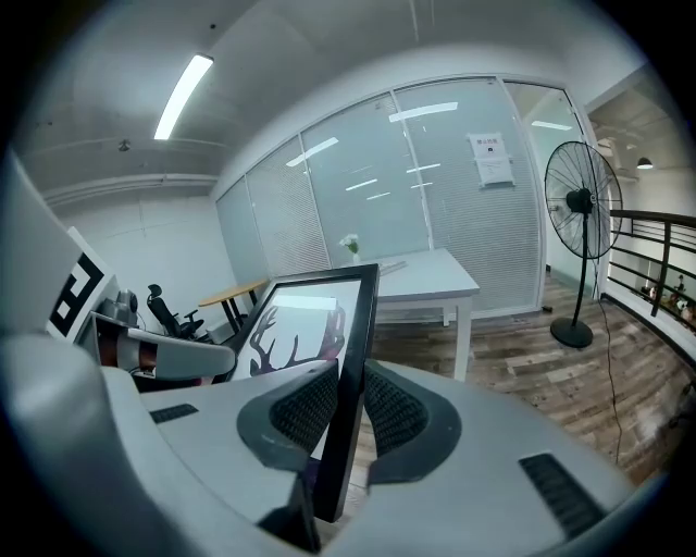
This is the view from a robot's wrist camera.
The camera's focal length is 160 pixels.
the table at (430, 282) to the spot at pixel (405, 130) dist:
4.8 feet
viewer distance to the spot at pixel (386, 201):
4.7 feet
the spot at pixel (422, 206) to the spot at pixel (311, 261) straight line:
4.4 feet
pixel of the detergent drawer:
Not found
